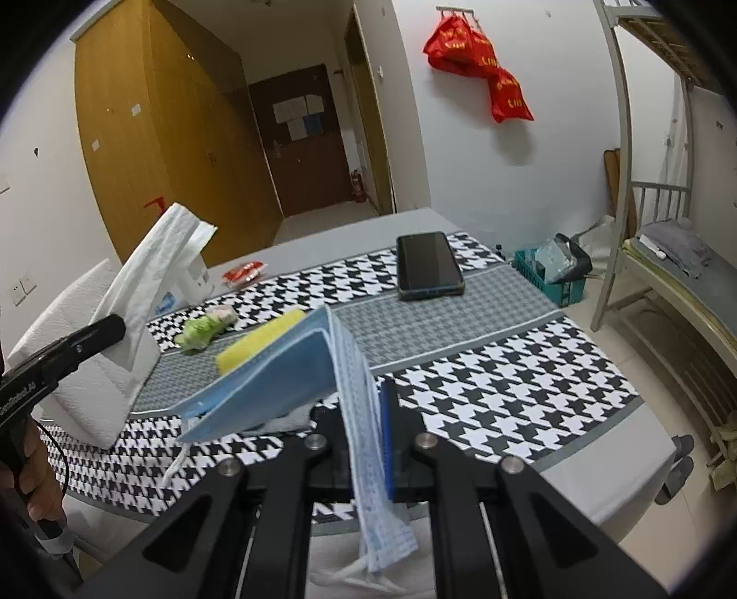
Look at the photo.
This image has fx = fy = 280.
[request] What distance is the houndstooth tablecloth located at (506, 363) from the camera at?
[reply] About 8.5 in
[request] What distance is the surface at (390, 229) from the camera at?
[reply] About 19.8 in
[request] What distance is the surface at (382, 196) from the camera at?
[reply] About 106.4 in
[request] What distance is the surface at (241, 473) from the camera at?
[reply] About 2.4 in
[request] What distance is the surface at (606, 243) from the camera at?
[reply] About 51.5 in
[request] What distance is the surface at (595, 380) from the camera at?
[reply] About 6.9 in
